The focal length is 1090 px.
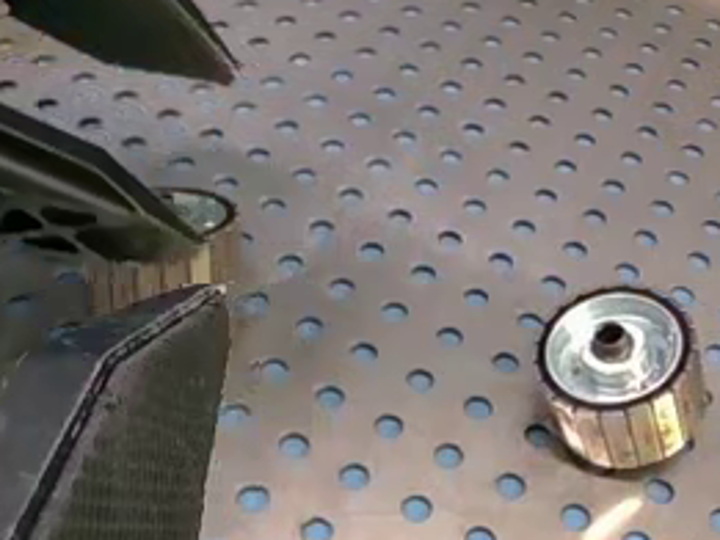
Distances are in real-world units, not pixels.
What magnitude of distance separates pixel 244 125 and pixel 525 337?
4.10 inches

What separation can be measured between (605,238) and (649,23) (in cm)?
11.4

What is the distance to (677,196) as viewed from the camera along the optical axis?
299 mm

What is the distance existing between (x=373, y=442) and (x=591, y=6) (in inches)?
7.74

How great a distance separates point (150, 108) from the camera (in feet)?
1.024

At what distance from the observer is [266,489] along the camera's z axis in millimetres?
231

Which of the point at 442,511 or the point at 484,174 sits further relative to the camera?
the point at 484,174

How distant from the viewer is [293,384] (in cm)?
25.0

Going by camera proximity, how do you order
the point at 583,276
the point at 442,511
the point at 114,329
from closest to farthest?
1. the point at 114,329
2. the point at 442,511
3. the point at 583,276

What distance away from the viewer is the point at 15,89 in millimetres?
317

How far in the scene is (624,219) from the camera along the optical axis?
292mm

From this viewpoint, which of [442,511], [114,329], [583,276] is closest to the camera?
[114,329]

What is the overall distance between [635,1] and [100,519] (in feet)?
1.113

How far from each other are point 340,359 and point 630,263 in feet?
0.270

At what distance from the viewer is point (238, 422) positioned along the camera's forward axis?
245mm

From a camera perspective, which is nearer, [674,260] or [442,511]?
[442,511]

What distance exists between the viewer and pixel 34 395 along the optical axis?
0.251 ft

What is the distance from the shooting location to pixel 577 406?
8.80 inches

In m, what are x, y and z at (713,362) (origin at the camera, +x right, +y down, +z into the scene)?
(0.087, 0.023, 0.261)

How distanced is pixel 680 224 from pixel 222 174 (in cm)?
12.5

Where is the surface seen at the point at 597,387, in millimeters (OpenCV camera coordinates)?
(51, 25, 228)

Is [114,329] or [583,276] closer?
[114,329]

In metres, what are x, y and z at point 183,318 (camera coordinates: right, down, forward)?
(-0.014, 0.004, 0.093)
